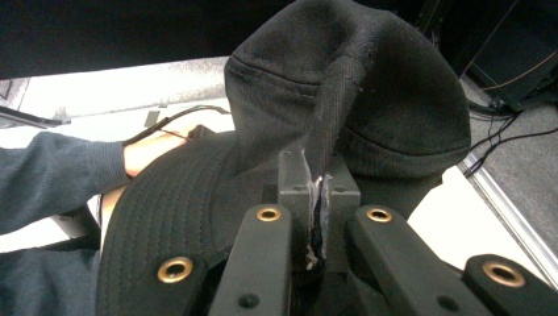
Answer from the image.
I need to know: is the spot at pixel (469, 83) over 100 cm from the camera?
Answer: yes
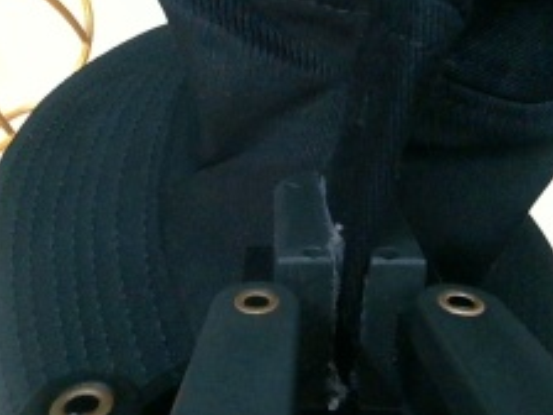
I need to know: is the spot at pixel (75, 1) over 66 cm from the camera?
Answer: no
